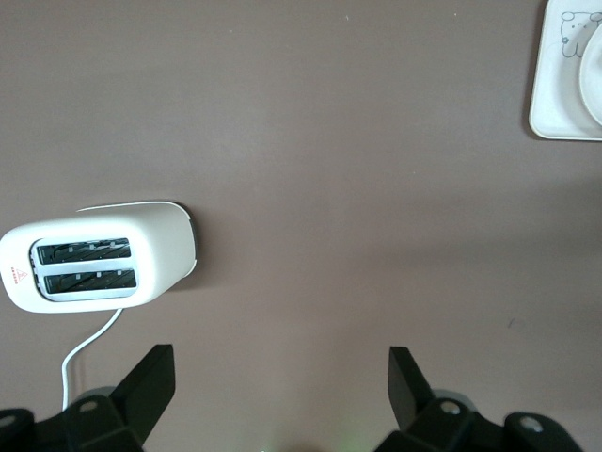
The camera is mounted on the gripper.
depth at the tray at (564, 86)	55 cm
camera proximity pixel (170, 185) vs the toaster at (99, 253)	the toaster at (99, 253)
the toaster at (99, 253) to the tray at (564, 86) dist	74 cm
